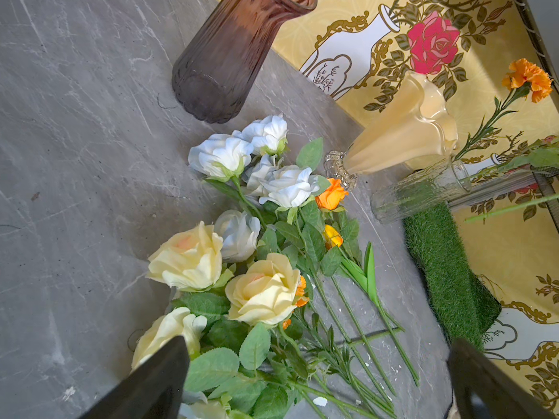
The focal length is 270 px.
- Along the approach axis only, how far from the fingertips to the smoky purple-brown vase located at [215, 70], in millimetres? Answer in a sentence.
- Along the tool axis, the smoky purple-brown vase located at [215, 70] sits beyond the tool tip by 312 millimetres.
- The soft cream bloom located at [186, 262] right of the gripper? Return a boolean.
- false
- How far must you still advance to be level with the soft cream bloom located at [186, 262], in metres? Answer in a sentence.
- The along-axis distance from the fingertips to the soft cream bloom located at [186, 262] works out to 0.129 metres.
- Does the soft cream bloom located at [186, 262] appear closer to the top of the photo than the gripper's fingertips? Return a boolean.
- True.
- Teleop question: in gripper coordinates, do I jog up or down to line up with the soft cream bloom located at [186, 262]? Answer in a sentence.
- For pointing at the soft cream bloom located at [186, 262], the required vertical shift in the tool frame is down.
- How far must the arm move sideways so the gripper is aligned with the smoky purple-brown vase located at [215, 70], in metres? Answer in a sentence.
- The off-center distance of the smoky purple-brown vase located at [215, 70] from the gripper centerline is 0.126 metres left.
